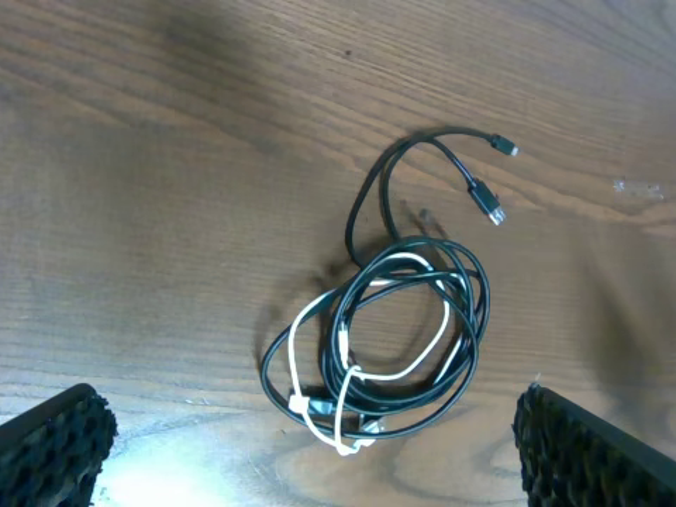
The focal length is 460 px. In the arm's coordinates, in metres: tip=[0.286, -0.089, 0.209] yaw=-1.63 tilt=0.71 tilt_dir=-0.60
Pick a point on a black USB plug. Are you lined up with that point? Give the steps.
Black USB plug: at (486, 199)
Going straight down, the gripper lands at: (173, 347)
Gap right in the picture ≈ 0.253 m
Gap up in the picture ≈ 0.123 m
Picture right, in the arm's axes = (cos(yaw), sin(yaw)) = (cos(-1.63), sin(-1.63)) = (-0.059, -0.998)
Picture up, in the arm's axes = (-sin(yaw), cos(yaw)) = (0.998, -0.059)
Move = gap right × picture right + gap up × picture up = 0.253 × (-0.059, -0.998) + 0.123 × (0.998, -0.059) = (0.108, -0.260) m
Goal = tip + move = (0.286, -0.089) + (0.108, -0.260) = (0.394, -0.349) m
Length of the move = √(0.108² + (-0.260)²) = 0.282 m
Lined up (within 0.02 m)? 0.282 ≥ 0.02, so no
